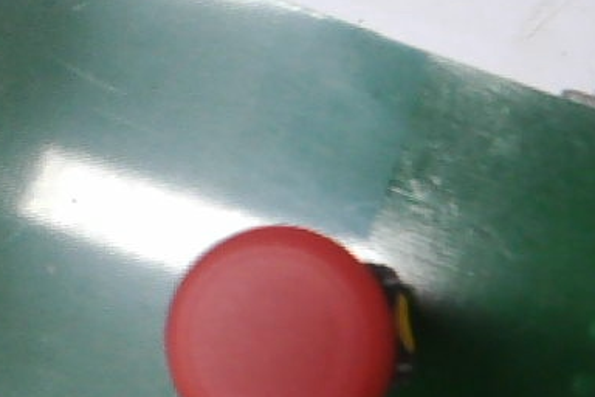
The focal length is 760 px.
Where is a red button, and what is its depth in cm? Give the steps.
Position in the image: (279, 332)
Edge pixels: (166, 341), (395, 341)
Apparent span = 395 - 166 = 229 px
True span ≈ 3.4 cm
Distance = focal length * true span / apparent span = 760 * 3.4 / 229 = 11.3 cm
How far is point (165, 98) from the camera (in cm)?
20.2
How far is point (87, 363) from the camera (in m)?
0.20
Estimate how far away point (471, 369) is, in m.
0.20
